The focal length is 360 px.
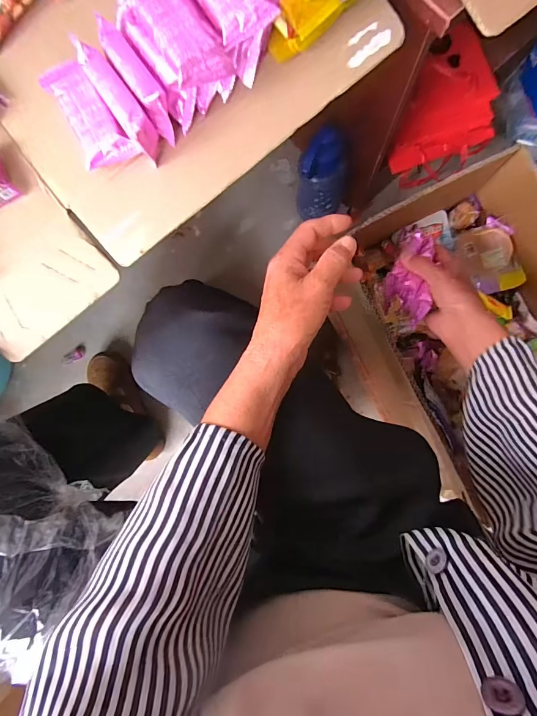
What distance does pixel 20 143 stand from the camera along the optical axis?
32.6 cm

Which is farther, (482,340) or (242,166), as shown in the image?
(482,340)

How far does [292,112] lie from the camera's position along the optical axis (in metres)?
0.312

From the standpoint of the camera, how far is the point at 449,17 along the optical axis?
12.73 inches

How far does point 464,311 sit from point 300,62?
0.286 m

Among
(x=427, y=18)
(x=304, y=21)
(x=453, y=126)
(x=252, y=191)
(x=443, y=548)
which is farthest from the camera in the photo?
(x=252, y=191)

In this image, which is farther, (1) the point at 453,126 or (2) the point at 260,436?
(1) the point at 453,126

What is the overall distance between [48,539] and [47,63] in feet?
1.426

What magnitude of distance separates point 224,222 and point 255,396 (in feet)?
2.206

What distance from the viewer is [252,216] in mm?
830

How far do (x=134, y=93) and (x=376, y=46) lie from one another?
20.9 cm

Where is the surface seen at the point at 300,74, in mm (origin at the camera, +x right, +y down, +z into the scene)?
(27, -242, 309)

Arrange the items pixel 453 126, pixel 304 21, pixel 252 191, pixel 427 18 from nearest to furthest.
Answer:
1. pixel 304 21
2. pixel 427 18
3. pixel 453 126
4. pixel 252 191

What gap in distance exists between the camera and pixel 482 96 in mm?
631

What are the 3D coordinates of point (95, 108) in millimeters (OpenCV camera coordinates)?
(-143, -206, 299)

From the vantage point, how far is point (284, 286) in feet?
0.897

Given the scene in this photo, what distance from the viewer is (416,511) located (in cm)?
30.3

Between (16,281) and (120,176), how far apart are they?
13.5 cm

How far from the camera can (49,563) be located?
1.062 ft

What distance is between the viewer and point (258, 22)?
0.264 m

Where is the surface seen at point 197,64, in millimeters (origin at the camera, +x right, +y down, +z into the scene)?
(-51, -211, 261)

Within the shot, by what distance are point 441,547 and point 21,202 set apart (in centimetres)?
44.4

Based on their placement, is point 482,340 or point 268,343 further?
point 482,340
